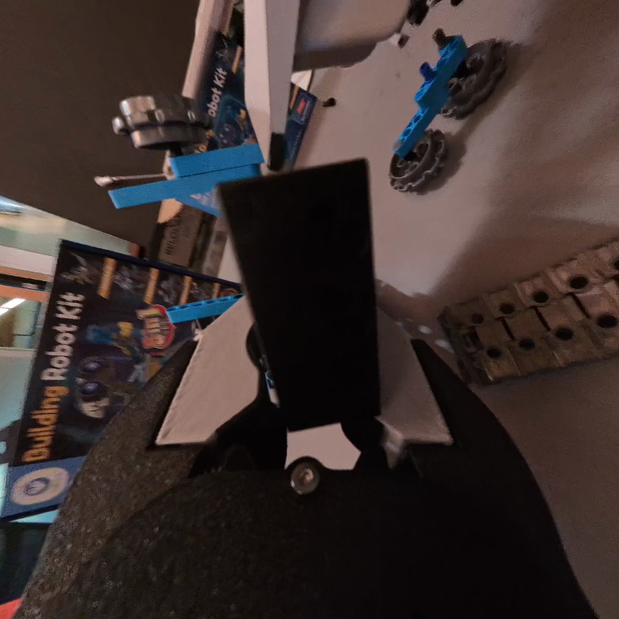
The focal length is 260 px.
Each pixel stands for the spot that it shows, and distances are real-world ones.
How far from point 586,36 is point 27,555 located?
144.5cm

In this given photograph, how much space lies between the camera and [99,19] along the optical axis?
271mm

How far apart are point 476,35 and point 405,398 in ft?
0.77

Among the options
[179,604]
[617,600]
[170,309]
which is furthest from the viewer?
[170,309]

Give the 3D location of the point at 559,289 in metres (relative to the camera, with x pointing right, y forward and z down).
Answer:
(0.098, 0.102, -0.008)

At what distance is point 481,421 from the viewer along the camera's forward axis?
66 millimetres

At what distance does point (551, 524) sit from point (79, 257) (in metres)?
0.41

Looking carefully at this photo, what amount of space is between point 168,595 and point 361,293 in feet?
0.19

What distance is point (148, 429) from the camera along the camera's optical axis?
0.06m

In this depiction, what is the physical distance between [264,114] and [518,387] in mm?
160

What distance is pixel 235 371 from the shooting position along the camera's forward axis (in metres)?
0.08

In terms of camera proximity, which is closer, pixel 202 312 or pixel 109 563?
pixel 109 563

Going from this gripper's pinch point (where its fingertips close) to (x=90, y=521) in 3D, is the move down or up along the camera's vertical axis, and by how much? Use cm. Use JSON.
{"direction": "down", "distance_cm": 5.4}

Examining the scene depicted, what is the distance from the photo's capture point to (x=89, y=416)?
0.33 metres

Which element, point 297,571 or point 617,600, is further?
point 617,600

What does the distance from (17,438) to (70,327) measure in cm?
13.2

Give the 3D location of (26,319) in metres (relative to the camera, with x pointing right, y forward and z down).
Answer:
(-4.057, 3.724, 0.141)

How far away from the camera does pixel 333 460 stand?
0.655 ft

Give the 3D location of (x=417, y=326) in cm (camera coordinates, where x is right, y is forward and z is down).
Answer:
(6.8, 16.4, 1.1)

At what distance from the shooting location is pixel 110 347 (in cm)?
32.7

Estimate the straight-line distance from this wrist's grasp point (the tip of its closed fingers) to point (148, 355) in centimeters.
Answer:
30.9

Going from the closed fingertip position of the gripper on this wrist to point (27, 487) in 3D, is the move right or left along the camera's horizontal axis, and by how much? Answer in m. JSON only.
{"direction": "left", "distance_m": 0.325}

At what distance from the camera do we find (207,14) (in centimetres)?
26.6

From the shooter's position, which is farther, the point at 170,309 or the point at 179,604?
the point at 170,309

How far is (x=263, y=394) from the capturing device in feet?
0.24

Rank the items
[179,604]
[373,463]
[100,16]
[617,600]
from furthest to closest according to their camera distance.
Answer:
[100,16] → [617,600] → [373,463] → [179,604]

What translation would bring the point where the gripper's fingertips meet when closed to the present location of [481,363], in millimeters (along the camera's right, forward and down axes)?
(76, -38, 38)
